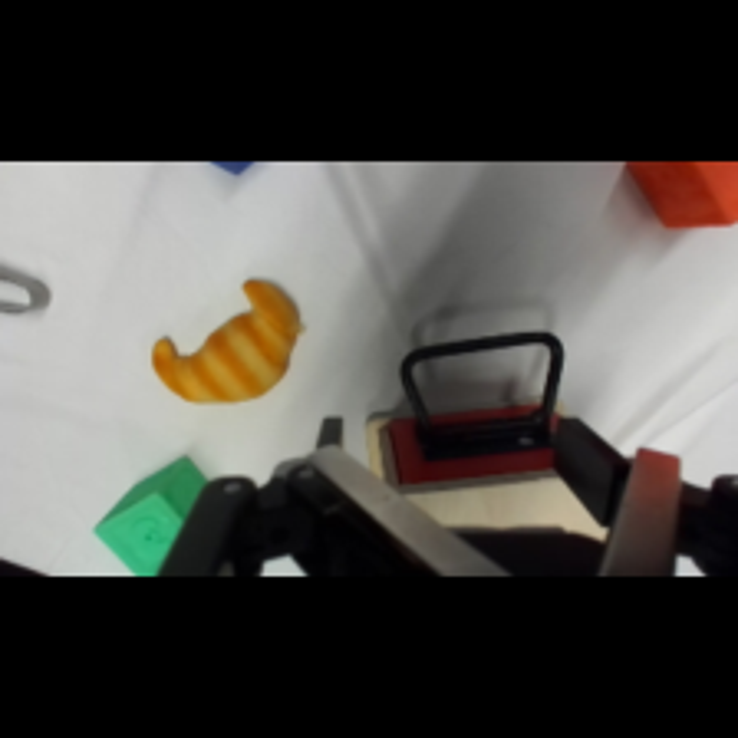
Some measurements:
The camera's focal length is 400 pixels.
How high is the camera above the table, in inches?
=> 11.5 inches
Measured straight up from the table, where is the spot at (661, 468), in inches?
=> 7.9 inches
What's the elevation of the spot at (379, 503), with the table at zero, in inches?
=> 8.4 inches
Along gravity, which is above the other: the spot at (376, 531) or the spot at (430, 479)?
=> the spot at (376, 531)
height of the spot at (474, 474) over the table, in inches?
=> 3.1 inches
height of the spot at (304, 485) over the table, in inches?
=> 7.8 inches
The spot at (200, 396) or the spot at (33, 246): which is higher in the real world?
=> the spot at (200, 396)
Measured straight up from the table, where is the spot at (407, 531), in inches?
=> 8.8 inches
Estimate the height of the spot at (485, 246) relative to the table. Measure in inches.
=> 0.0 inches
